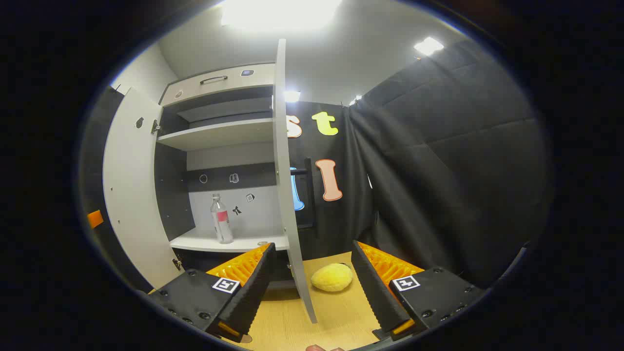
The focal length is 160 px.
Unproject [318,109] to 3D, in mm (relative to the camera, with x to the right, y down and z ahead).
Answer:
(54, -678, 1218)

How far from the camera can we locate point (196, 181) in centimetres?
58.8

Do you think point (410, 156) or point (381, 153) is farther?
point (381, 153)

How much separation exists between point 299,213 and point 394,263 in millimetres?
813

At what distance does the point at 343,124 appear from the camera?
1.26 meters

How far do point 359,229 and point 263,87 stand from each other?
42.42 inches

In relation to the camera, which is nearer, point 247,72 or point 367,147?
point 247,72

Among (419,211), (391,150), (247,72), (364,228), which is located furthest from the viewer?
(364,228)

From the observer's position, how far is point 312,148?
3.456ft

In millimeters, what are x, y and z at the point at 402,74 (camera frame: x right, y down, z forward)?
(607, -796, 671)

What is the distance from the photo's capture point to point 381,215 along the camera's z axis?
0.98m

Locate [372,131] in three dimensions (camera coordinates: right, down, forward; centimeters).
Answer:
(44.2, -39.1, 102.5)

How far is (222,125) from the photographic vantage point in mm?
382

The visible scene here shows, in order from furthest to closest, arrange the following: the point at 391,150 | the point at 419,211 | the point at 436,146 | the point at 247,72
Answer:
the point at 391,150 → the point at 419,211 → the point at 436,146 → the point at 247,72

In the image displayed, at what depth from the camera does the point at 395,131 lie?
83.1cm

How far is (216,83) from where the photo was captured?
352 mm

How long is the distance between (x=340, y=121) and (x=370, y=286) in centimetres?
137.1

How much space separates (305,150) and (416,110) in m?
0.78

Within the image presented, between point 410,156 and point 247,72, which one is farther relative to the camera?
point 410,156

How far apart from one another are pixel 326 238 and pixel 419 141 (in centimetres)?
87.5

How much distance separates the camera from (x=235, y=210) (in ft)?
1.95

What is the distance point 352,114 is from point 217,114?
3.663 ft

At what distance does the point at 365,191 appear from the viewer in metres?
1.07
